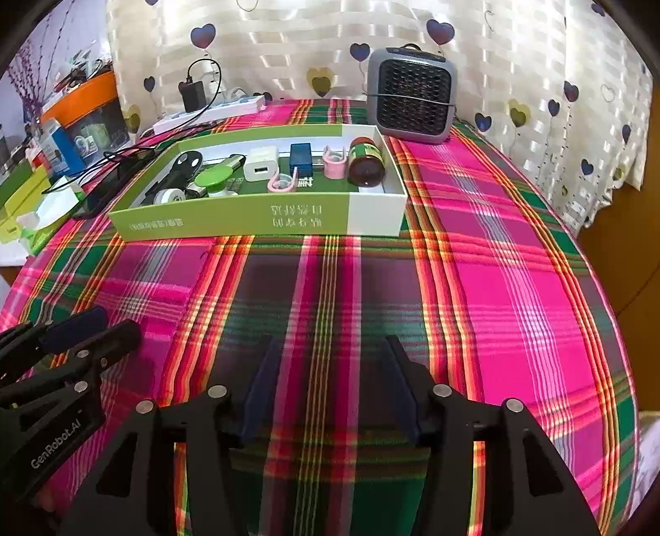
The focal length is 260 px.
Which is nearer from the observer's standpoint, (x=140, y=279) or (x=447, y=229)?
(x=140, y=279)

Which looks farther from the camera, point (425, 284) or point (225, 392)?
point (425, 284)

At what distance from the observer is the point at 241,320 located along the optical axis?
13.5 centimetres

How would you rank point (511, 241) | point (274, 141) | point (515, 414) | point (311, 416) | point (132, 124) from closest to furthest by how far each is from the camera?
point (515, 414) → point (311, 416) → point (511, 241) → point (274, 141) → point (132, 124)

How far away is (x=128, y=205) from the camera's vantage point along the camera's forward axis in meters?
0.18

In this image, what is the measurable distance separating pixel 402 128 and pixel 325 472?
1.159ft

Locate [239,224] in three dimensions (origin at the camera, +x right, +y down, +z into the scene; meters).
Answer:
(-0.062, -0.030, 0.168)

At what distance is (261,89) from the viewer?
0.47 m

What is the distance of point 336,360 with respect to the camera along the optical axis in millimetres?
121

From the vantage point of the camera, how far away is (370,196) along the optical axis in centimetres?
15.3

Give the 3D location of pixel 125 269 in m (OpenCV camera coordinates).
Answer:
(-0.165, -0.001, 0.159)

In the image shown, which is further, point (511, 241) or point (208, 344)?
point (511, 241)

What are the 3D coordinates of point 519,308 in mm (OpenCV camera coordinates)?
(128, 26, 137)

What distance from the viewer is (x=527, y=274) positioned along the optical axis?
0.512 ft

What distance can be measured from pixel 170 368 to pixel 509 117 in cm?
76.8

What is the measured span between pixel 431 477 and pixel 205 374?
11.3cm

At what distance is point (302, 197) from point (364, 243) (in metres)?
0.05

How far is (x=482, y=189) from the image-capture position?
233 millimetres

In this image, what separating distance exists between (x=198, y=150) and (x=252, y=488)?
0.32m

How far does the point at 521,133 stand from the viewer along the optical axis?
1.475 ft

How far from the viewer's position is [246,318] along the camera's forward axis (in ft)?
0.45

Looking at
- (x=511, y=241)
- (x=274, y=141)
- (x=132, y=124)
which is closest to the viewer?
(x=511, y=241)

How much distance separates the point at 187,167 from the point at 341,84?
0.42 meters
